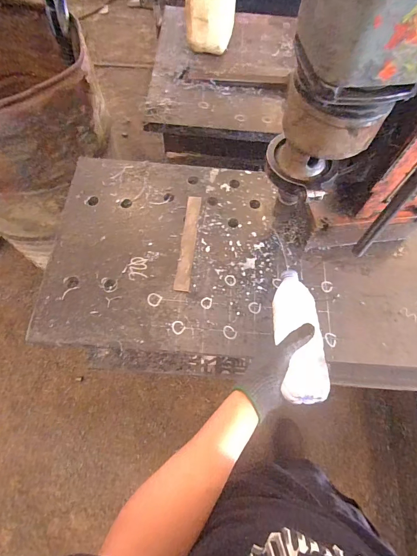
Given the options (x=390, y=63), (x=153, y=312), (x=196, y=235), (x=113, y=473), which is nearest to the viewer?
(x=390, y=63)

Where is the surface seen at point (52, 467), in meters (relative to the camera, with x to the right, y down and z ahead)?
(-0.581, 0.708, 1.248)

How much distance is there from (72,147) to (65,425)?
3.366ft

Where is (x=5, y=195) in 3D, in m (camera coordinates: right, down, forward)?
(-0.665, -0.272, 1.096)

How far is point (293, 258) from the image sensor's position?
0.709 meters

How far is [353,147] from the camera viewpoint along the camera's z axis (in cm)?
45.1

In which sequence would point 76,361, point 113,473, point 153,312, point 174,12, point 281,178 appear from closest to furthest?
point 281,178 < point 153,312 < point 174,12 < point 113,473 < point 76,361

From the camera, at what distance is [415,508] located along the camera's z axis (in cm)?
118.4

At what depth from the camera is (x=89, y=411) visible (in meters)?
1.320

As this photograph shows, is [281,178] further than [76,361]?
No

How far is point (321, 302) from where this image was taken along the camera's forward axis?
2.211ft

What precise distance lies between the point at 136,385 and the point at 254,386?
986mm

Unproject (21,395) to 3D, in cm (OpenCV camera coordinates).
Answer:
(-75.5, 47.3, 135.0)

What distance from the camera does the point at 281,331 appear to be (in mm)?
550

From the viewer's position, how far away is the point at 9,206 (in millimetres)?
1140

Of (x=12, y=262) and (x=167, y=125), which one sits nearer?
(x=167, y=125)

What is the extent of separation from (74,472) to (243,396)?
1.106 m

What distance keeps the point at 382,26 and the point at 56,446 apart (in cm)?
150.7

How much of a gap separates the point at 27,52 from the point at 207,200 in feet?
3.379

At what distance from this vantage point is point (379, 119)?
0.421 meters

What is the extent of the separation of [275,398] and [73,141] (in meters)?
0.937

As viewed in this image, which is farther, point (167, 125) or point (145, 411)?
point (145, 411)

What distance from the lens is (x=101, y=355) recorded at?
0.974 meters
